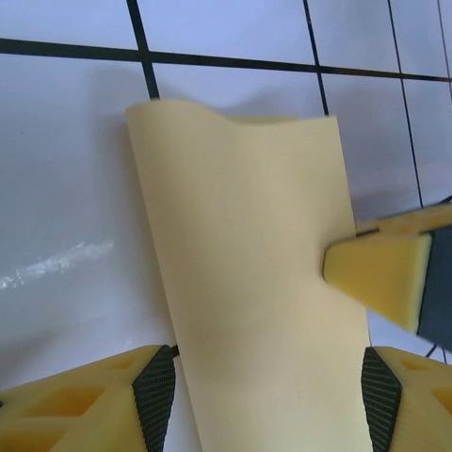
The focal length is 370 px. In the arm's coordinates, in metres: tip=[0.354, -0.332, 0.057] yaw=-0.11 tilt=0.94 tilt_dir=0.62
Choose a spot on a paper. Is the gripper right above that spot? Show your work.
Paper: pixel (249, 201)
Going straight down, the gripper lands at: (180, 342)
Offset right in the image ≈ 0.017 m
Offset up in the image ≈ 0.047 m
Image right, in the arm's axes = (cos(yaw), sin(yaw)) = (cos(-0.11), sin(-0.11)) = (0.994, -0.110)
Image up, in the arm's axes = (-sin(yaw), cos(yaw)) = (0.110, 0.994)
Move = offset right × image right + offset up × image up = 0.017 × (0.994, -0.110) + 0.047 × (0.110, 0.994) = (0.022, 0.045) m
New position = tip + move = (0.354, -0.332) + (0.022, 0.045) = (0.376, -0.287) m
Distance to move = √(0.022² + 0.045²) = 0.050 m
Lined up (within 0.02 m)? 0.050 ≥ 0.02, so no
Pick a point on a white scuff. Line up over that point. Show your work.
White scuff: pixel (81, 253)
Going straight down, the gripper lands at: (180, 342)
Offset right in the image ≈ -0.030 m
Offset up in the image ≈ 0.028 m
Image right, in the arm's axes = (cos(yaw), sin(yaw)) = (cos(-0.11), sin(-0.11)) = (0.994, -0.110)
Image up, in the arm's axes = (-sin(yaw), cos(yaw)) = (0.110, 0.994)
Move = offset right × image right + offset up × image up = -0.030 × (0.994, -0.110) + 0.028 × (0.110, 0.994) = (-0.027, 0.031) m
New position = tip + move = (0.354, -0.332) + (-0.027, 0.031) = (0.327, -0.301) m
Distance to move = √((-0.027)² + 0.031²) = 0.041 m
Lined up before moving (within 0.02 m)? 0.041 ≥ 0.02, so no
